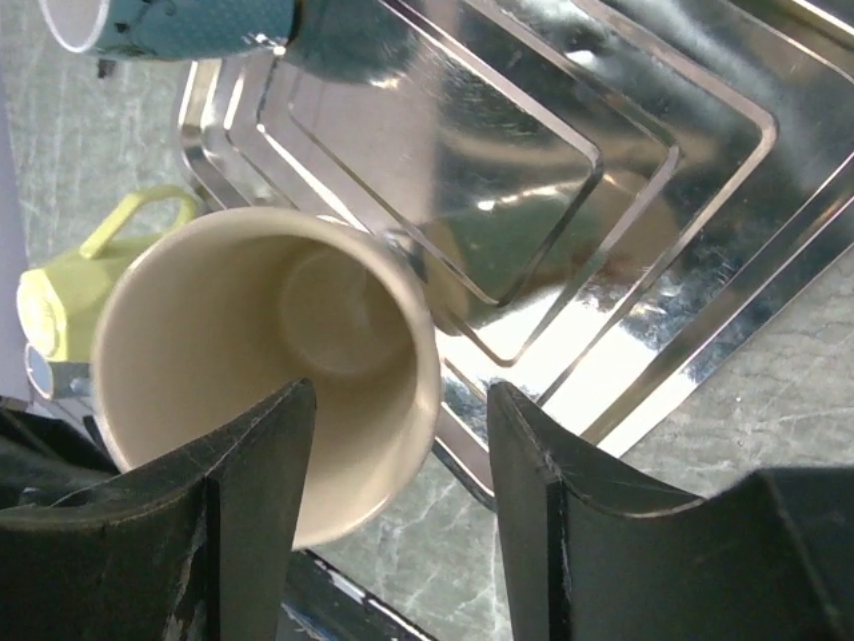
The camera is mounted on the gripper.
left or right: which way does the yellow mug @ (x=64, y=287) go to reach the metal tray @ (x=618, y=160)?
Right
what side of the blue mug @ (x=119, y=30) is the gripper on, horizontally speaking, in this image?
Right
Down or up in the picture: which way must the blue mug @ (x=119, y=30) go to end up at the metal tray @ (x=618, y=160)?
Down
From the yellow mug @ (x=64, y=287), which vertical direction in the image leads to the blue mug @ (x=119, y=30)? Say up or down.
Up
